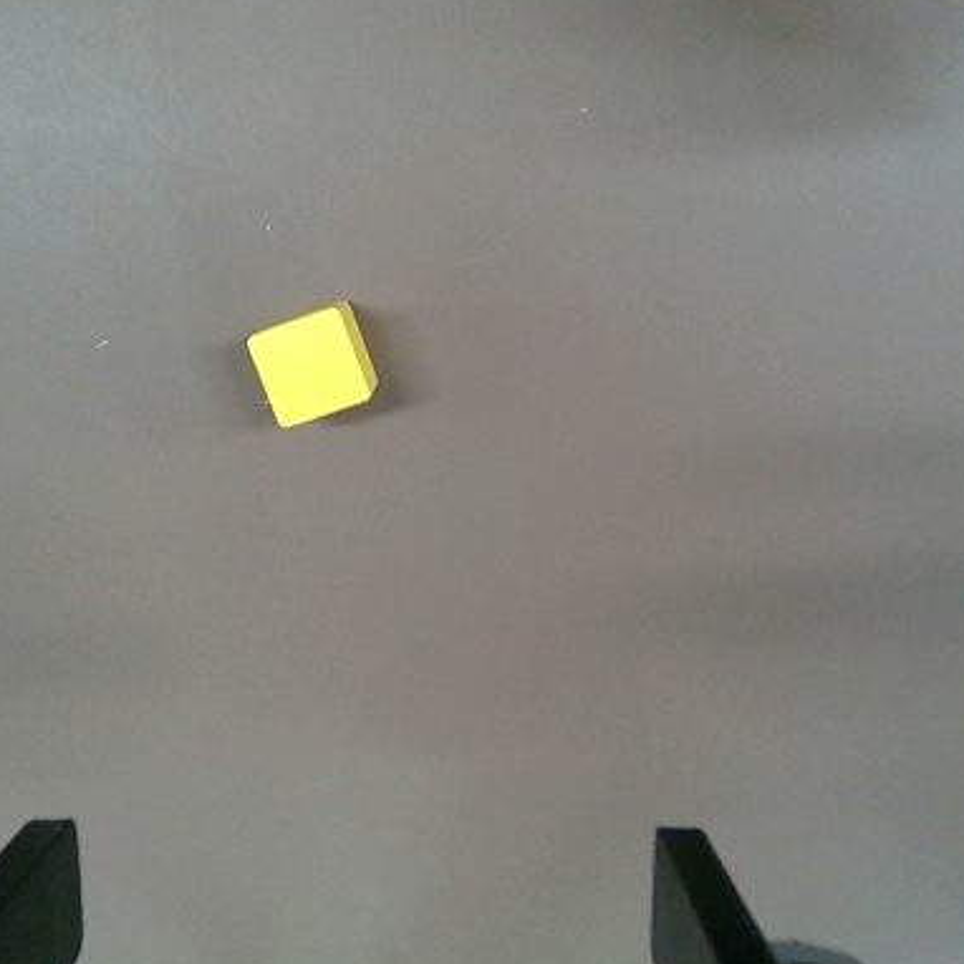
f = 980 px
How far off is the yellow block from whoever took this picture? About 48.9 cm.
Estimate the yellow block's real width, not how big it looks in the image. About 5.7 cm.
